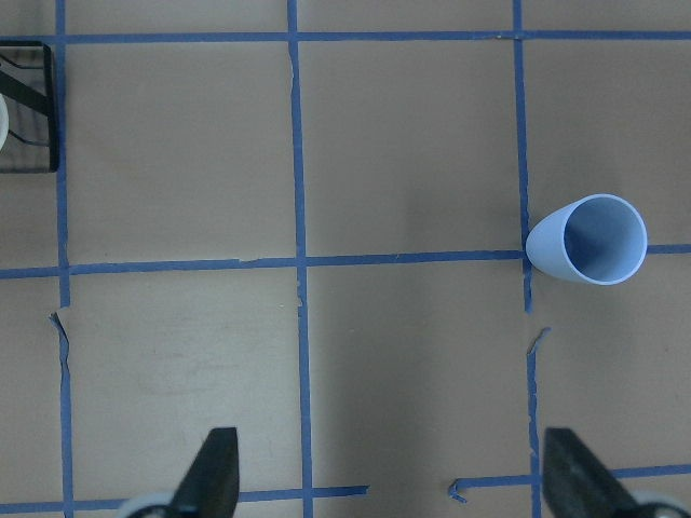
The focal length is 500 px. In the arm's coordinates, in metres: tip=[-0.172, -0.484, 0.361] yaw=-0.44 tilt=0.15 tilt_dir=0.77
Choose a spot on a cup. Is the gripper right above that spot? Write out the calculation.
Cup: pixel (591, 242)
Going straight down, the gripper lands at: (341, 329)
Offset right in the picture ≈ 0.250 m
Offset up in the picture ≈ 0.088 m
Picture right, in the arm's axes = (cos(yaw), sin(yaw)) = (cos(-0.44), sin(-0.44)) = (0.905, -0.426)
Picture up, in the arm's axes = (-sin(yaw), cos(yaw)) = (0.426, 0.905)
Move = offset right × picture right + offset up × picture up = 0.250 × (0.905, -0.426) + 0.088 × (0.426, 0.905) = (0.264, -0.027) m
New position = tip + move = (-0.172, -0.484) + (0.264, -0.027) = (0.092, -0.511) m
Length of the move = √(0.264² + (-0.027)²) = 0.265 m
Lined up (within 0.02 m)? 0.265 ≥ 0.02, so no
